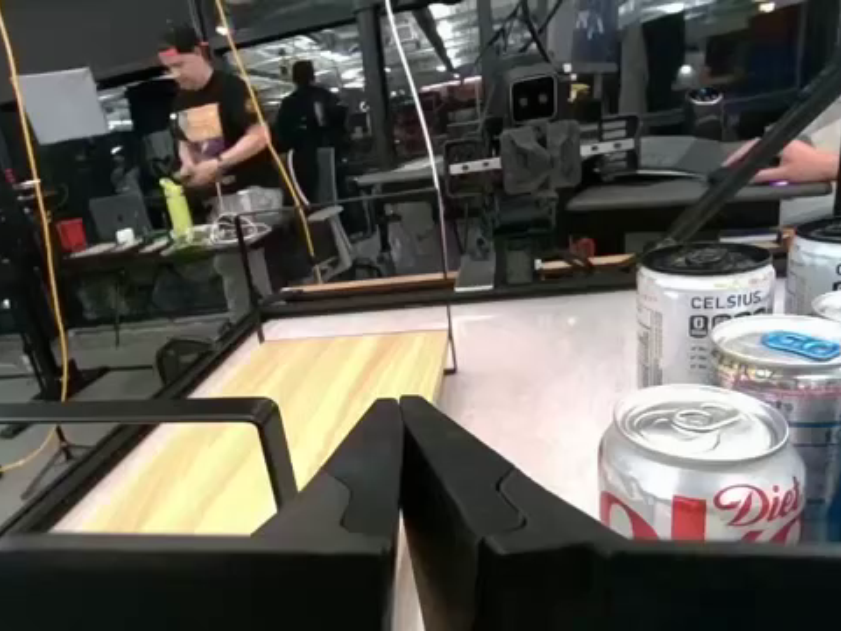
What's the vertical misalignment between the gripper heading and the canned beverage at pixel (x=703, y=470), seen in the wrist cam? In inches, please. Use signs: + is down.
2.2
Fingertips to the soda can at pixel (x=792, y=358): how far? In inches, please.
7.7
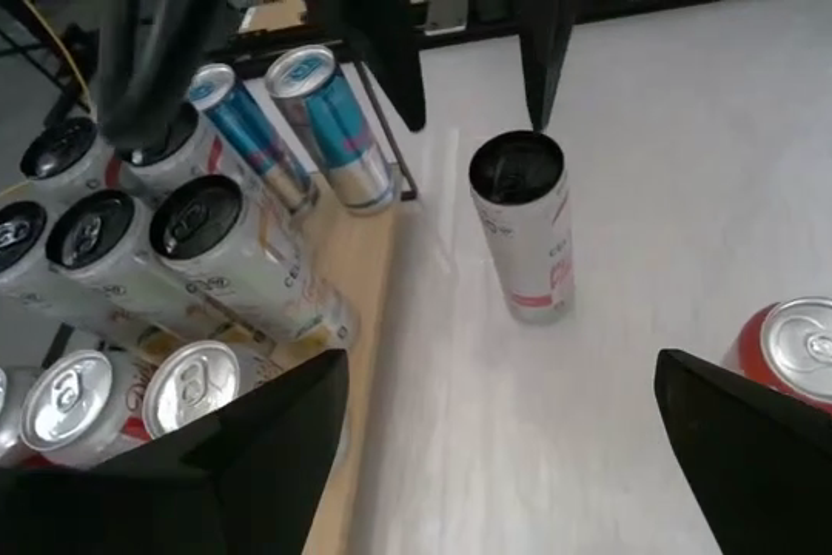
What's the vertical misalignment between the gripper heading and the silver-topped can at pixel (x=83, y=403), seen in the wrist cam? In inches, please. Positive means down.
3.7
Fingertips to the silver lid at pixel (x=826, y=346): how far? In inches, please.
8.1
